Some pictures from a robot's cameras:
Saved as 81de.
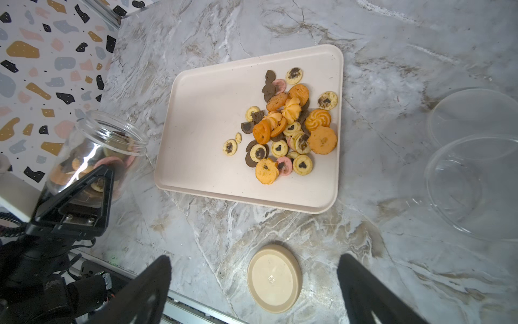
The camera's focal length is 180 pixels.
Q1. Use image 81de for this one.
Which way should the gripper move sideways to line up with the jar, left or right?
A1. left

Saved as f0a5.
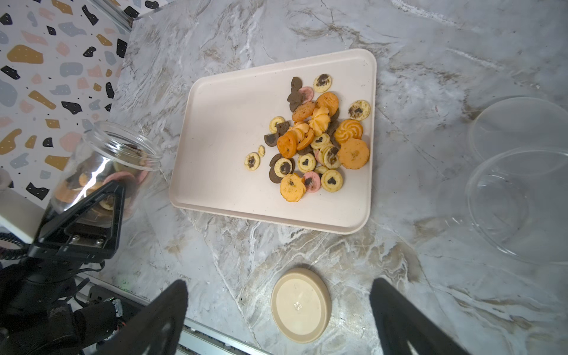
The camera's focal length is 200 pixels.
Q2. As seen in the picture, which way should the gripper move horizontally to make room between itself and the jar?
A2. right

